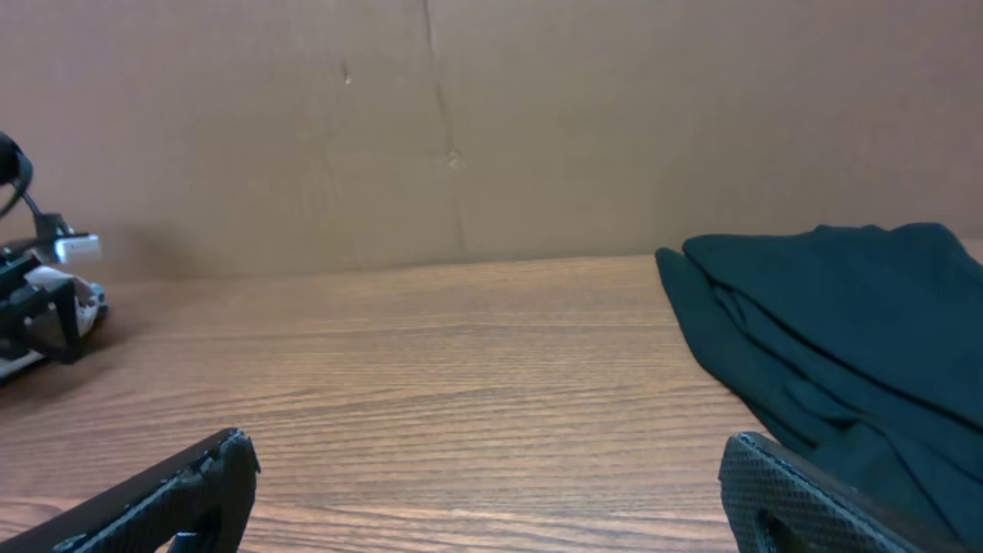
**Give me the side offset to the black garment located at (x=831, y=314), measured from the fingertips. [meters]**
right: 0.289 metres

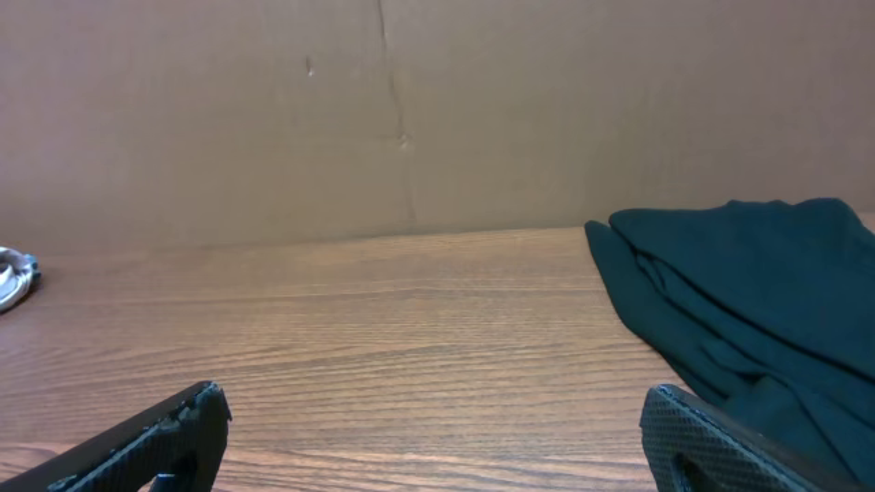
**Give me the side offset to the black garment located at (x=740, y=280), measured from the fingertips. [meters]**
right: 0.287 metres

